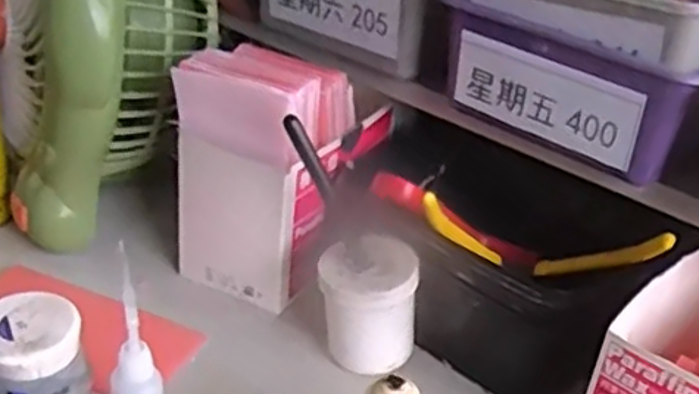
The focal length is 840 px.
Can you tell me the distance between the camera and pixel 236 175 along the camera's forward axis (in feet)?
1.735

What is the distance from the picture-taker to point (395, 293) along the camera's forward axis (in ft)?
1.525

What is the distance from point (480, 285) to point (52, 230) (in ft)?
0.955

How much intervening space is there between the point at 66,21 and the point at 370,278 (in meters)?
0.230

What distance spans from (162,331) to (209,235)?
0.290 ft

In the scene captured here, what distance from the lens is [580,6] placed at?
0.442m

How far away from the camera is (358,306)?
45.8cm

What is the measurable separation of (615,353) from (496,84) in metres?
0.179

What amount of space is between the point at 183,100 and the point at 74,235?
13.7 cm

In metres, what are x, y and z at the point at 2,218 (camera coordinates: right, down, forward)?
(-0.245, 0.017, 0.605)

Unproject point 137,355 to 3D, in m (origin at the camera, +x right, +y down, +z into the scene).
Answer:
(-0.101, 0.076, 0.398)

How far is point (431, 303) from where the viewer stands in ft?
1.723

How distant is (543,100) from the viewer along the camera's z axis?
0.473 m

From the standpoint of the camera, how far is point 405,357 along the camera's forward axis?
0.501 metres

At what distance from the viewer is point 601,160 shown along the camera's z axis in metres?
0.458

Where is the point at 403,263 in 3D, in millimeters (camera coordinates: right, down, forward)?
(32, 39, 487)

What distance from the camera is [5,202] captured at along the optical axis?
23.73 inches

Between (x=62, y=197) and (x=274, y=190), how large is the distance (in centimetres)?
15.3
